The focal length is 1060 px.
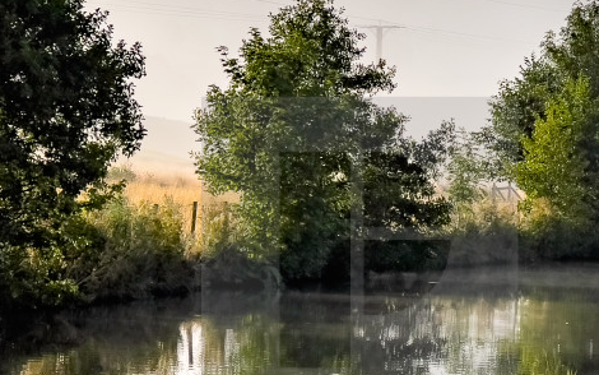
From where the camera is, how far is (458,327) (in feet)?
68.7

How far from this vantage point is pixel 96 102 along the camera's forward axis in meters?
20.9

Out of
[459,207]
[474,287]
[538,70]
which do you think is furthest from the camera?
[538,70]

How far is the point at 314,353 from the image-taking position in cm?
1721

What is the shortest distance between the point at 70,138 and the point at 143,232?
505 cm

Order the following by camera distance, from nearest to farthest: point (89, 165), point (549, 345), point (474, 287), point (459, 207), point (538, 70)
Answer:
point (549, 345)
point (89, 165)
point (474, 287)
point (459, 207)
point (538, 70)

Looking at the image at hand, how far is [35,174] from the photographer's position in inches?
799

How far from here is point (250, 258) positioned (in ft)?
88.8

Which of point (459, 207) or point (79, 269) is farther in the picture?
point (459, 207)

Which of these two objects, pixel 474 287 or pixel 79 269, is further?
pixel 474 287

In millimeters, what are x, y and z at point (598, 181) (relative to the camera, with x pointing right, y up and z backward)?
(11350, 220, -39898)

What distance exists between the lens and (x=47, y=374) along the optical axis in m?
15.3

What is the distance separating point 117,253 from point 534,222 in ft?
63.4

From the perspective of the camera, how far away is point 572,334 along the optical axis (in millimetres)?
18989

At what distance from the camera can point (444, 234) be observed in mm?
33850

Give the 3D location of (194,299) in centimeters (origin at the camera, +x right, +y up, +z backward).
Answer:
(-248, -265, -2533)

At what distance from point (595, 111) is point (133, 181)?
17.5 m

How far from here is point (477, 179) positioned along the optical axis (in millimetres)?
37995

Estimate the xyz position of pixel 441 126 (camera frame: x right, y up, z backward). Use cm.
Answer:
(455, 193, -3394)

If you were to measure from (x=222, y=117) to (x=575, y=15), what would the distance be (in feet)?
73.3

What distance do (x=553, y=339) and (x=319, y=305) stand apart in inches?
289

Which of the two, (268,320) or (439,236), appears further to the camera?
(439,236)

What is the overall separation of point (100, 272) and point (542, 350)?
1081 centimetres
